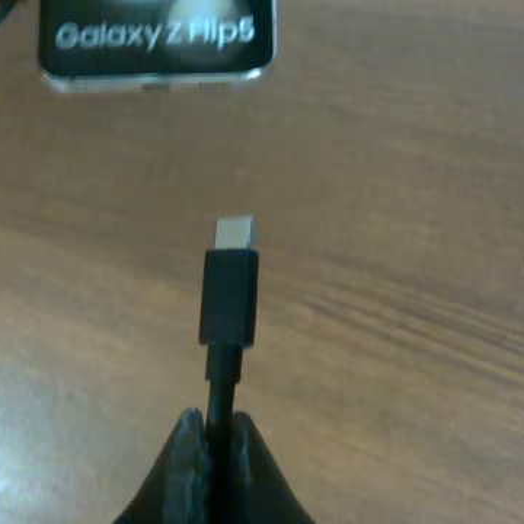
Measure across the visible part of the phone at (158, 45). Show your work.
Actual span ~ 7.1 cm
Endpoints: (40, 45), (275, 45)
Span in the image = 275 - 40 = 235 px
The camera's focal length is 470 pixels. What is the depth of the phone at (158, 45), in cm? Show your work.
Distance from the camera = focal length * actual span / span in the image = 470 * 7.1 / 235 = 14.2 cm
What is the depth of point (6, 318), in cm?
35.5
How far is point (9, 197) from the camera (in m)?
0.399
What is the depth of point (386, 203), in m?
0.332
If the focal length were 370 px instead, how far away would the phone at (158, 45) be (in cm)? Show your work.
Distance from the camera = focal length * actual span / span in the image = 370 * 7.1 / 235 = 11.2 cm
